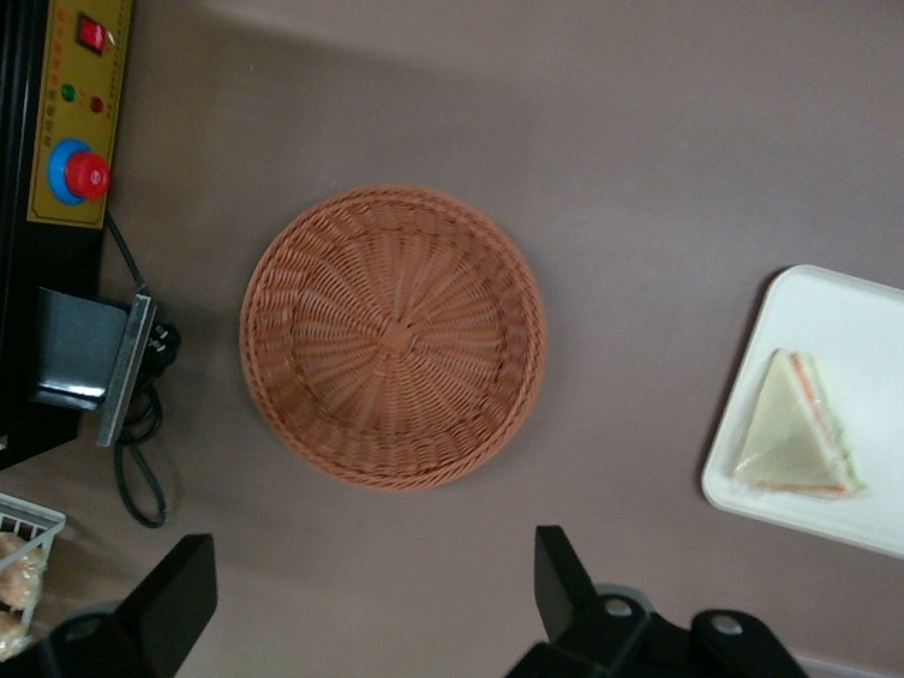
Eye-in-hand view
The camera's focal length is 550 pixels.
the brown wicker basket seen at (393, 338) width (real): 0.292 m
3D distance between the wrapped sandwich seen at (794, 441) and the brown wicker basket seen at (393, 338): 0.436 m
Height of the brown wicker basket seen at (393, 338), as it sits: 0.053 m
